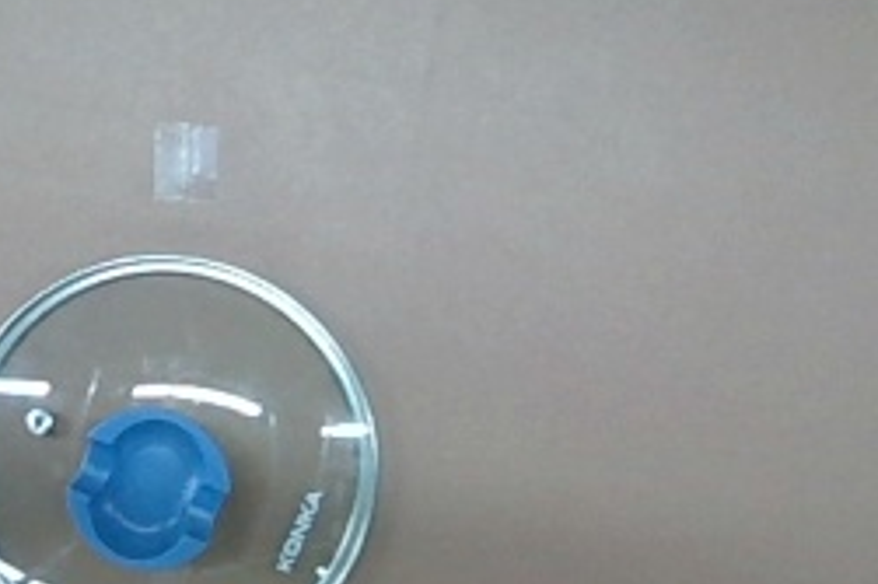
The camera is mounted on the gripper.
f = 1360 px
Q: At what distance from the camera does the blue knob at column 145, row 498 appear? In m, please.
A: The depth is 0.506 m.
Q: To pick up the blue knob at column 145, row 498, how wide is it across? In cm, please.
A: The blue knob at column 145, row 498: about 5.4 cm.
